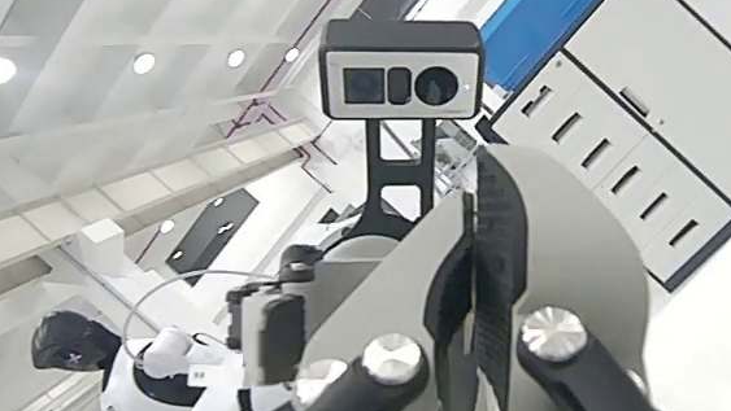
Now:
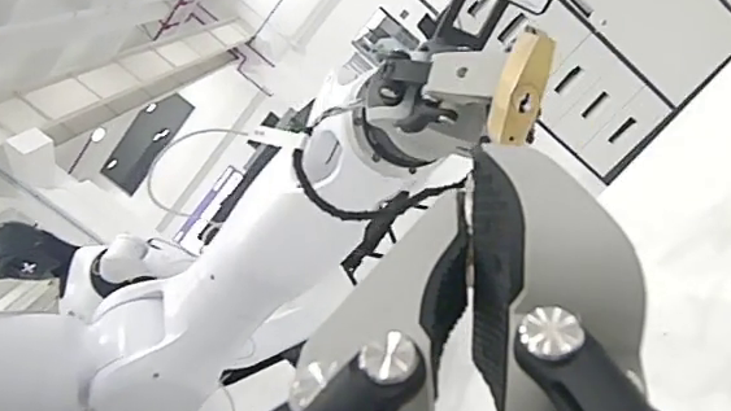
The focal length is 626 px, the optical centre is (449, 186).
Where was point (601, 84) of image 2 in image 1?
[660, 185]
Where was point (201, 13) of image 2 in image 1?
[271, 114]
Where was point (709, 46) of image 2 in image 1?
out of view
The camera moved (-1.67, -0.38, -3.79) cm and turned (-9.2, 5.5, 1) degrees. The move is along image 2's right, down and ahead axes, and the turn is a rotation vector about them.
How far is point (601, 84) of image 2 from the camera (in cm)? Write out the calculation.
In image 1: (660, 185)
Lens distortion: small
Without the rotation = (660, 185) rotated by (9.2, -5.5, -1) degrees = (596, 82)
Disparity in x = 596 − 601 = -5 px, too small to triangulate
Depth ≈ 213.5 cm
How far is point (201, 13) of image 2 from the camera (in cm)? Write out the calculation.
In image 1: (271, 114)
Lens distortion: small
Without the rotation = (271, 114) rotated by (9.2, -5.5, -1) degrees = (195, 9)
Disparity in x = 195 − 201 = -6 px, too small to triangulate
Depth ≈ 622.0 cm
